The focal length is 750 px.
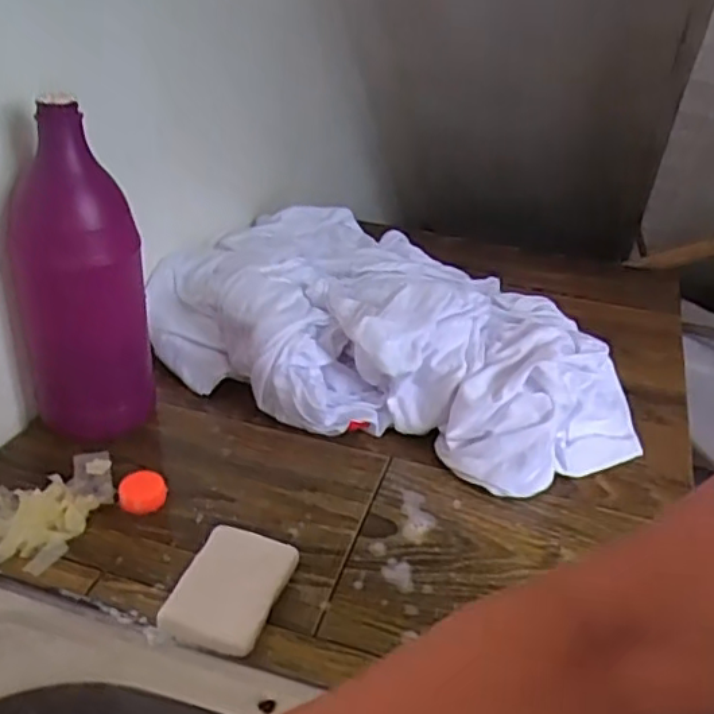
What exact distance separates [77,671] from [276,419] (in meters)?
0.242

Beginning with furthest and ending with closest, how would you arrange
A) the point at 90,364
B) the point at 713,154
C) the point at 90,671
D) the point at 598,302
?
the point at 713,154, the point at 598,302, the point at 90,364, the point at 90,671

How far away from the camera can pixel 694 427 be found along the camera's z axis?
3.519 ft

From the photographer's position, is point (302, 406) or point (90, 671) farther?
point (302, 406)

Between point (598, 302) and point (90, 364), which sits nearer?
point (90, 364)

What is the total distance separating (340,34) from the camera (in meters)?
1.099

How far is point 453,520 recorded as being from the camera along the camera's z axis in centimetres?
52.3

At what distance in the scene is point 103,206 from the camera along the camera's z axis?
1.674ft

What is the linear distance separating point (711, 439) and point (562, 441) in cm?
59.7

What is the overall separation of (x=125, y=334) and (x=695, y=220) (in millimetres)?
884

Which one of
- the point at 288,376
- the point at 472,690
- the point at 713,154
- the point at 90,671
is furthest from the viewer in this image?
the point at 713,154

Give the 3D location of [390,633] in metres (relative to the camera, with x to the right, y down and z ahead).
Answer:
(0.019, 0.162, 0.441)

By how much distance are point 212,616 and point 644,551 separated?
0.796ft

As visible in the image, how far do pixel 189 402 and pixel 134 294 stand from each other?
125 mm

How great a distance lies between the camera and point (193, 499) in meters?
0.528

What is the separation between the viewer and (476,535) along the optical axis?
51.1cm

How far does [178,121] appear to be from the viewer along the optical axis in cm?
161.5

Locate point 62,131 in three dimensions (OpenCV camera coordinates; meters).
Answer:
(-0.188, -0.144, 0.479)

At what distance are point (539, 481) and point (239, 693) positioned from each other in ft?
0.845

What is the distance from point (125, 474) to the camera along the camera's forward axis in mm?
543

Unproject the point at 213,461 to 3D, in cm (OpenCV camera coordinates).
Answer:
(-10.7, 7.8, 56.1)

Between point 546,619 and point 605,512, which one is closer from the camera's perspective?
point 546,619

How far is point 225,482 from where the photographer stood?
53.7 cm
